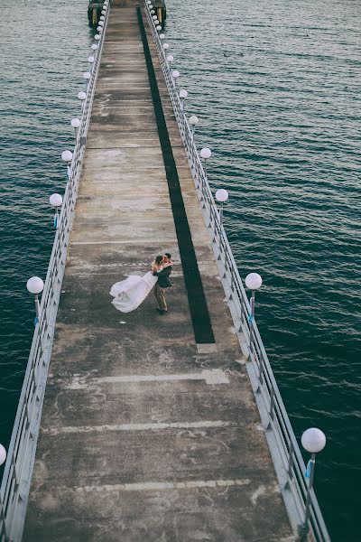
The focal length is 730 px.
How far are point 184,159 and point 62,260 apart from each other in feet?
40.5

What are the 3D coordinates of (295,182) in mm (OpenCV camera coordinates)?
(6719, -5138, 42875)

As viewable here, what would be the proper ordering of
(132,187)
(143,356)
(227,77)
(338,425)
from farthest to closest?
(227,77), (132,187), (338,425), (143,356)

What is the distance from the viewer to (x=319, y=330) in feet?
93.4

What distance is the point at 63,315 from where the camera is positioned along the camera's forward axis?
21.0 m

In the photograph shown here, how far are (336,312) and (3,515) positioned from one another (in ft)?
63.7

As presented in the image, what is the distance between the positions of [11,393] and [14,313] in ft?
17.8

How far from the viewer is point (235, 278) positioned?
21.2m

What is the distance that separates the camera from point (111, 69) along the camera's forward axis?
53062mm

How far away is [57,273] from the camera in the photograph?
23.1m

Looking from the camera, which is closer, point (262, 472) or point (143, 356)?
point (262, 472)

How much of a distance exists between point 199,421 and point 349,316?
46.5 feet

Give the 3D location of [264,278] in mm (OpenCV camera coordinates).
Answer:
(3724, 339, 32406)

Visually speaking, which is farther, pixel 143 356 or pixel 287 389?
pixel 287 389

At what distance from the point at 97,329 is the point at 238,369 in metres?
4.24

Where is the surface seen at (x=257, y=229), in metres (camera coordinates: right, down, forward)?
(3.91, -2.08, 37.19)

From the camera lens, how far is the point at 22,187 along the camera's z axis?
42.5m

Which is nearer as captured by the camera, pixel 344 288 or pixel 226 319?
pixel 226 319

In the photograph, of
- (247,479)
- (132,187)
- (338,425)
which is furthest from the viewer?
(132,187)

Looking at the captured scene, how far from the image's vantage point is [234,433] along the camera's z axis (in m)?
16.4

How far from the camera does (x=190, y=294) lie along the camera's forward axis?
22266 mm

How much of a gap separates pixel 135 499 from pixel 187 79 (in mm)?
55547

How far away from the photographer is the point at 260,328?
2850 cm
